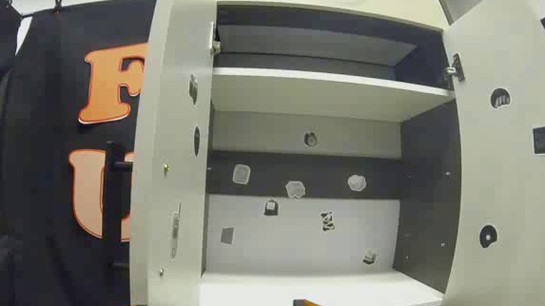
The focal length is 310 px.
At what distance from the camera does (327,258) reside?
0.770 m

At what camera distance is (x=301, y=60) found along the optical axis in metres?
0.831

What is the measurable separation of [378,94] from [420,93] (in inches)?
3.67

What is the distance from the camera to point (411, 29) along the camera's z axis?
60.0 centimetres

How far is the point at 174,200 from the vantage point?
0.922 ft

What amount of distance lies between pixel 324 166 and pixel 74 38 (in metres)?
1.057

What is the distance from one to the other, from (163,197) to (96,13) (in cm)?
116.5

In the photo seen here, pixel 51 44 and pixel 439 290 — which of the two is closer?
pixel 439 290

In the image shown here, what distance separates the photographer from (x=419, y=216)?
26.35 inches

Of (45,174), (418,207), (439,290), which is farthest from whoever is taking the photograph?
(45,174)

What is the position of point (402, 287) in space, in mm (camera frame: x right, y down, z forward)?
(305, 329, 575)

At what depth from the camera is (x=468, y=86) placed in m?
0.505

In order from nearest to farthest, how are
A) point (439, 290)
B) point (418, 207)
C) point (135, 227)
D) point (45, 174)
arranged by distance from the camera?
point (135, 227) → point (439, 290) → point (418, 207) → point (45, 174)

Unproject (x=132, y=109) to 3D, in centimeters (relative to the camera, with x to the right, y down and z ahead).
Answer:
(-44.5, -16.5, 89.8)

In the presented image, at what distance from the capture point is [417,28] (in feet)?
1.918

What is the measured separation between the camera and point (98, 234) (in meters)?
0.831

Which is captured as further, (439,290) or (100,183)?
(100,183)

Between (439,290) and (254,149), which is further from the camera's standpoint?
(254,149)

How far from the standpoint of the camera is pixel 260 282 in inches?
24.10

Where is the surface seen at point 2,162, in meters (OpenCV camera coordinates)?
(-0.898, 0.021, 0.726)

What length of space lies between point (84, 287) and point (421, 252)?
1043 millimetres

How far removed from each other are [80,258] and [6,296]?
33.8 centimetres

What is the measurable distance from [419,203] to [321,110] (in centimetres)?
36.2
